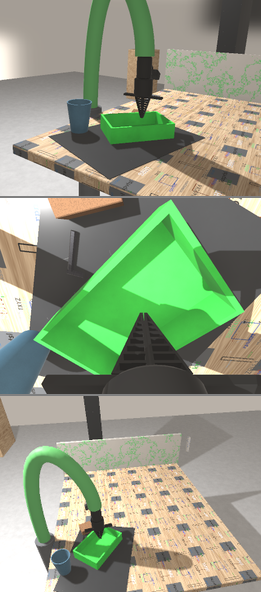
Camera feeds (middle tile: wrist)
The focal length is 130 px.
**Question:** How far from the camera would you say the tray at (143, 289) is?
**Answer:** 175 mm.

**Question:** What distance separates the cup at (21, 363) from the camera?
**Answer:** 164 mm.

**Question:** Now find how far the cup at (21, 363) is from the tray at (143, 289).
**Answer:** 177 mm.

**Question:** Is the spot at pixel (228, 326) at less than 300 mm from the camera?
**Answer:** Yes.

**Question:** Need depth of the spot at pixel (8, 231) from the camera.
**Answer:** 147 mm.

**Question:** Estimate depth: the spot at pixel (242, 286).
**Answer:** 176 mm.

